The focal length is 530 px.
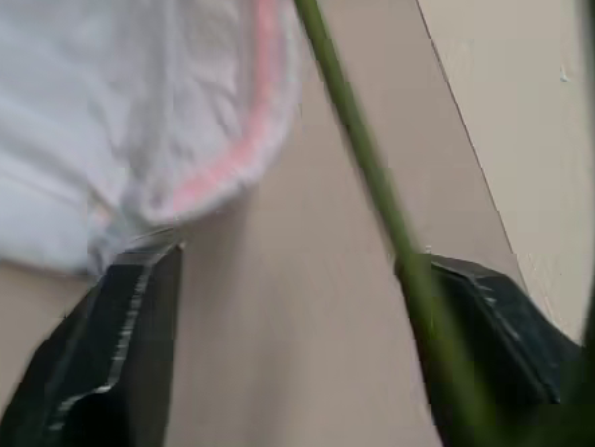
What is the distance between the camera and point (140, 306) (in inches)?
2.73

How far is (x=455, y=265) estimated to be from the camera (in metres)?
0.083

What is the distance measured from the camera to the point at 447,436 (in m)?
0.071

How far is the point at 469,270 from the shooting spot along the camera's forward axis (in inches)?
3.19

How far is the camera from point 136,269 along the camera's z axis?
7.6 cm
